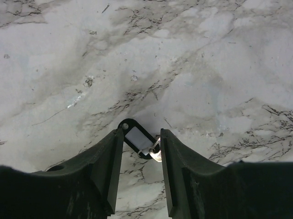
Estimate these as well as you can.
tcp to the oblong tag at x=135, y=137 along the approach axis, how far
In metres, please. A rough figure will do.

0.01 metres

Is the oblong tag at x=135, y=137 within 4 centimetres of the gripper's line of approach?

Yes

